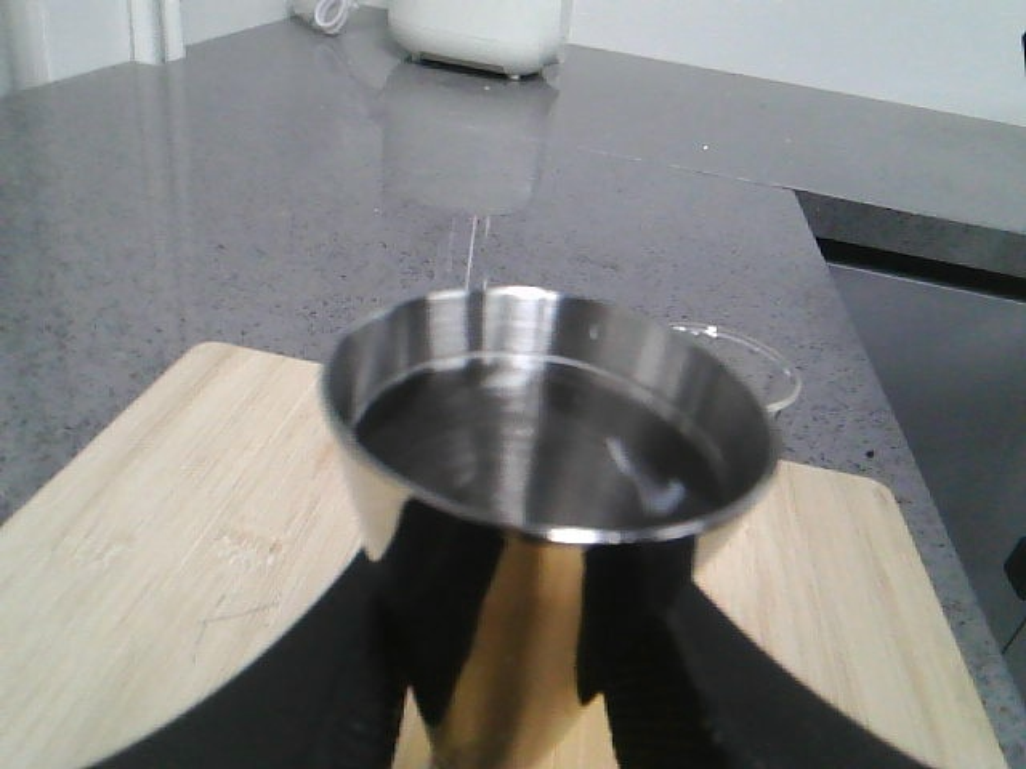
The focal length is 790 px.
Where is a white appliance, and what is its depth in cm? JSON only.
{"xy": [481, 28], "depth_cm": 88.6}
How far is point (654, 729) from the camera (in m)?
0.095
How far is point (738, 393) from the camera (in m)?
0.094
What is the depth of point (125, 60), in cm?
74.8
